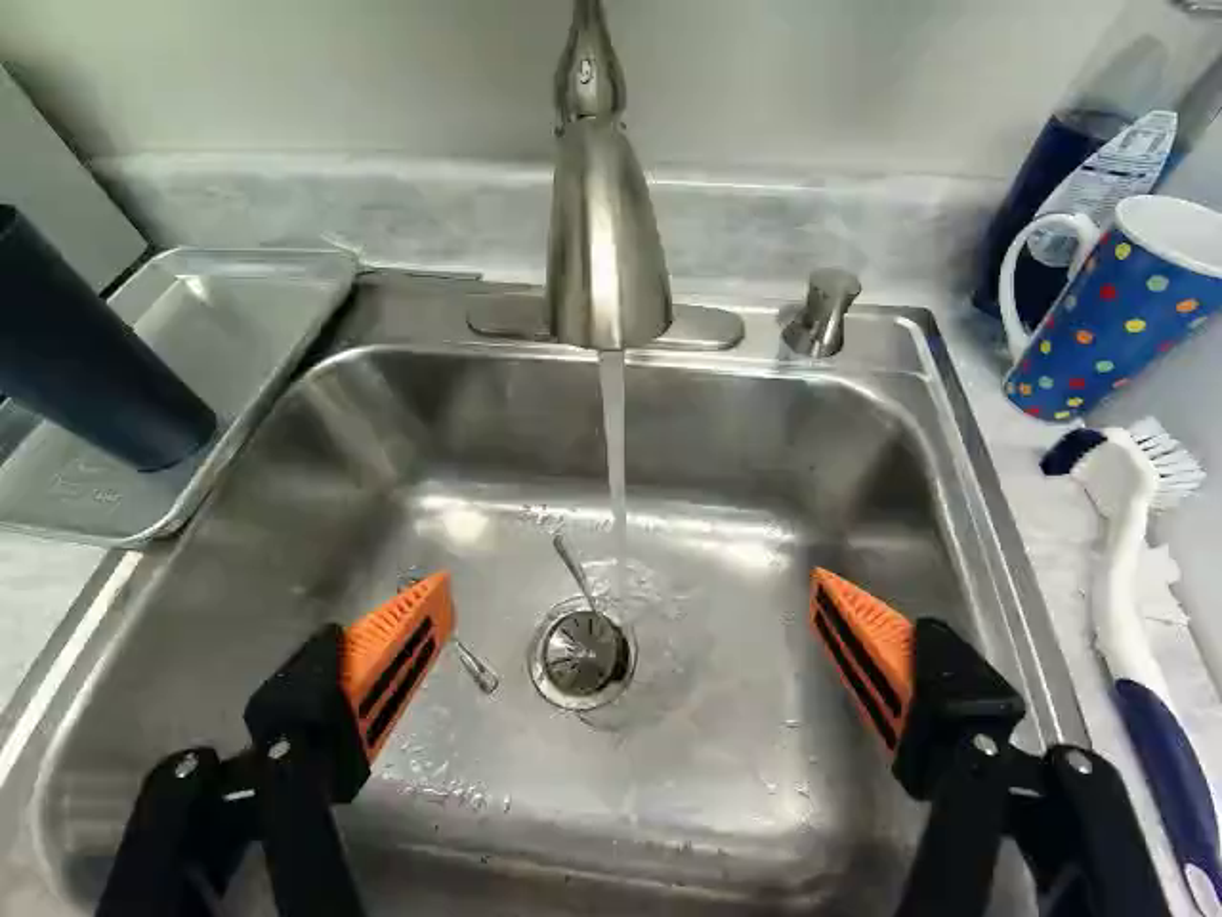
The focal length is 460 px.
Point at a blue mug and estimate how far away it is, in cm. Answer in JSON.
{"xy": [1142, 287], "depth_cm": 26.2}
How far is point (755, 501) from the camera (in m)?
0.504
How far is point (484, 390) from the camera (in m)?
0.441
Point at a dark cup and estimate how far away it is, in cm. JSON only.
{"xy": [128, 405], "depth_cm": 30.2}
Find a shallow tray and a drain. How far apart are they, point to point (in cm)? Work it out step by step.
Shallow tray: at (231, 319), depth ≈ 44.5 cm
Drain: at (583, 654), depth ≈ 48.0 cm
Offset in the image plane ≈ 48.6 cm
Depth offset = 48.0 − 44.5 = 3.5 cm
Straight-line distance = √(offset in the image plane² + depth offset²) = √(48.6² + 3.5²) = 48.7 cm
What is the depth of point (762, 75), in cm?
34.6
